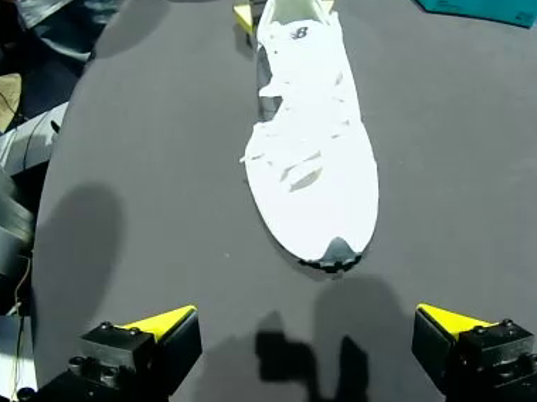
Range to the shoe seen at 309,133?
220 mm.
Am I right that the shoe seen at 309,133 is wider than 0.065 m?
Yes.
